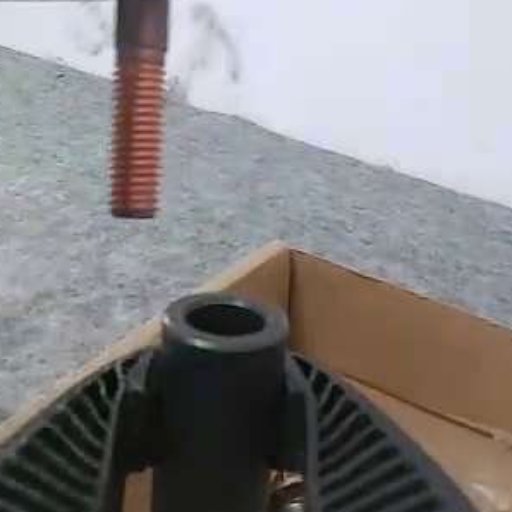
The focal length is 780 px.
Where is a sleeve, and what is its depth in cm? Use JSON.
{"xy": [215, 416], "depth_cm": 11.2}
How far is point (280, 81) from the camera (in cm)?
44.9
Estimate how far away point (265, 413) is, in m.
0.115
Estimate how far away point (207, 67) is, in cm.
47.2
